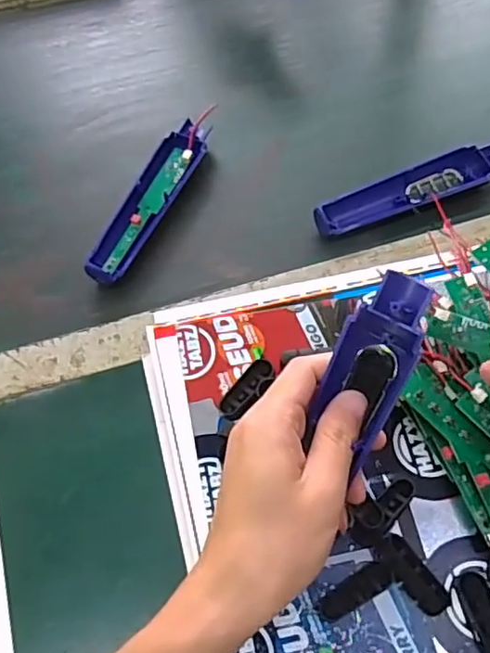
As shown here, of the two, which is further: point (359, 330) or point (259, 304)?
point (259, 304)

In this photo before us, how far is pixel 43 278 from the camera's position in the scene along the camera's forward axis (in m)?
0.481

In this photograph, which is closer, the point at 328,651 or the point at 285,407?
the point at 285,407

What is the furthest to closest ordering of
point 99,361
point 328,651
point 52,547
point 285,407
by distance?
point 99,361 → point 52,547 → point 328,651 → point 285,407

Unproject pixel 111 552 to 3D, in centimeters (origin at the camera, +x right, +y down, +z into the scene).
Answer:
(-8.3, 14.1, 37.5)

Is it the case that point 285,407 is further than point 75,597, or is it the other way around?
point 75,597

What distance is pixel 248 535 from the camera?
0.881 ft

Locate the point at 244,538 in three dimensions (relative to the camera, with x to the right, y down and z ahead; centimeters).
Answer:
(0.0, 9.5, 26.9)

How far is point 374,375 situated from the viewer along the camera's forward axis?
0.311 meters

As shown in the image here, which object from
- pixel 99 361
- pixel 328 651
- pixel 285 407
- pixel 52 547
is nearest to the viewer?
pixel 285 407

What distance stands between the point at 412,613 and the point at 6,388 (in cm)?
30.5

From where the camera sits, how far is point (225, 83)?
0.591 metres

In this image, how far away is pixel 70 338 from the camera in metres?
0.448

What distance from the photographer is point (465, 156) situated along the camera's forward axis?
50.6cm

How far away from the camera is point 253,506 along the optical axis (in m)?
0.272

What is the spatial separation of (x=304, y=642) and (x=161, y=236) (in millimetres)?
311

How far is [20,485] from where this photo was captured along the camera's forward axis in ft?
1.305

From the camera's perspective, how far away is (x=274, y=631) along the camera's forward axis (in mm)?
344

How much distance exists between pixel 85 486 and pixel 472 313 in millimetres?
275

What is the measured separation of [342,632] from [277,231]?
0.299 metres

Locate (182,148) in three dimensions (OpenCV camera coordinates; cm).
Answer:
(-5.4, -15.4, 52.0)

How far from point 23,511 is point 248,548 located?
0.626 ft

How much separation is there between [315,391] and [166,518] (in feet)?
0.474
